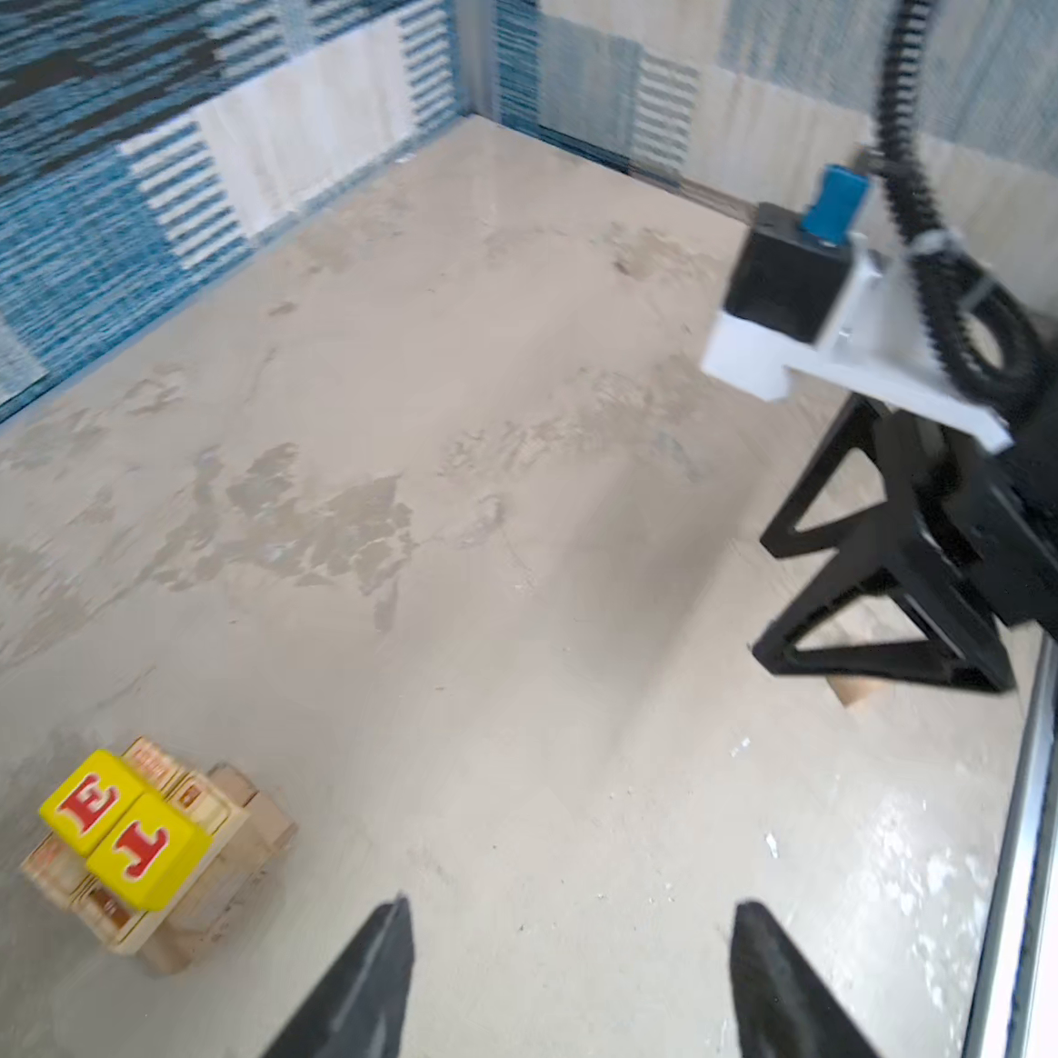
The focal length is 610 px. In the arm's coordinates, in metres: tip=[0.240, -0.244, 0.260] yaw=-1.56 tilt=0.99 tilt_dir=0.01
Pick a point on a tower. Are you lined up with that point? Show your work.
Tower: pixel (150, 842)
Going straight down, the gripper lands at: (564, 899)
Gap right in the image ≈ -0.163 m
Gap up in the image ≈ 0.019 m
Image right, in the arm's axes = (cos(yaw), sin(yaw)) = (cos(-1.56), sin(-1.56)) = (0.011, -1.000)
Image up, in the arm's axes = (-sin(yaw), cos(yaw)) = (1.000, 0.011)
Move = gap right × image right + gap up × image up = -0.163 × (0.011, -1.000) + 0.019 × (1.000, 0.011) = (0.017, 0.163) m
Goal = tip + move = (0.240, -0.244) + (0.017, 0.163) = (0.257, -0.081) m
Length of the move = √(0.017² + 0.163²) = 0.164 m
Lined up (within 0.02 m)? 0.164 ≥ 0.02, so no
